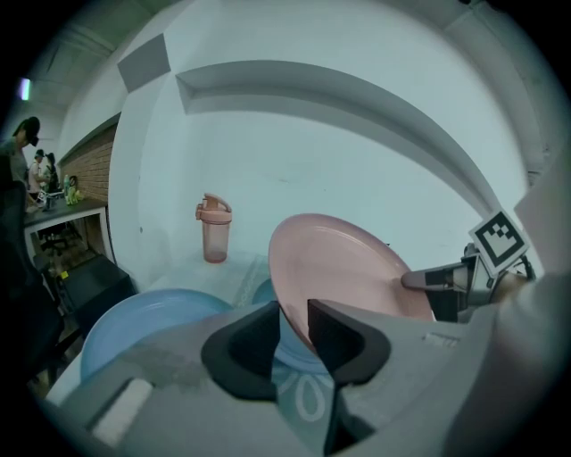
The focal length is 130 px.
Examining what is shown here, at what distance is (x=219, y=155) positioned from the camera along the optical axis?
50.7 centimetres

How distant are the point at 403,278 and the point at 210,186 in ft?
2.34

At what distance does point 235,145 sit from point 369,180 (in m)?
0.60

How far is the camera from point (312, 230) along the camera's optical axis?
0.20 m

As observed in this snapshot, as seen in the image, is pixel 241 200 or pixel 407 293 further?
pixel 241 200

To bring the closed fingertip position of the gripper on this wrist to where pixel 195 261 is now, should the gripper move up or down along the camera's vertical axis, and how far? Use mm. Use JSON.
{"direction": "down", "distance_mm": 33}

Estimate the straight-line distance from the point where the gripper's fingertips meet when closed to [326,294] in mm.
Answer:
56

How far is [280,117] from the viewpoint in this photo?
0.46m

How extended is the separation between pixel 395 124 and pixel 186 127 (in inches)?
39.83

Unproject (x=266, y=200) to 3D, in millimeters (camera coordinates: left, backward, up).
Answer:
(95, -550, 127)

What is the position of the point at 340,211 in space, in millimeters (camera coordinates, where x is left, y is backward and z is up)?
(-221, -553, 80)

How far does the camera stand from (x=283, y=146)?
0.50 meters

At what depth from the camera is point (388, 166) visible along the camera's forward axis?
494 mm

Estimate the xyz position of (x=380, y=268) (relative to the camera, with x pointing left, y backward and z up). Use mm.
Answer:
(-156, -199, -64)

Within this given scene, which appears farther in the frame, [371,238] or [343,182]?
[343,182]

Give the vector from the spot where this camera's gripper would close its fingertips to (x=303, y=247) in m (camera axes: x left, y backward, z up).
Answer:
(-0.011, -0.062, 0.031)

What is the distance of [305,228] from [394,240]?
2.108 feet

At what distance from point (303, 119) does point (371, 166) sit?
13.91 inches

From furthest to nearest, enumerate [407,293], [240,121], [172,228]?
[172,228] → [240,121] → [407,293]

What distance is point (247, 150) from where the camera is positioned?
0.50m

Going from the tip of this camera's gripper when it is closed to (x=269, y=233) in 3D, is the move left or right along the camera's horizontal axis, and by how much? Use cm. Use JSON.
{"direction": "left", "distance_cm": 9.1}

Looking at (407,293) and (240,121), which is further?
(240,121)

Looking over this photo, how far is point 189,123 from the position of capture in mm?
462

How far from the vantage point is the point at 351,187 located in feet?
1.73

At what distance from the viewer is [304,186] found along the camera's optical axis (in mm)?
533

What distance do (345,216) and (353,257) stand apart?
0.40m

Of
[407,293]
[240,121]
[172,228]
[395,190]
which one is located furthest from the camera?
[172,228]
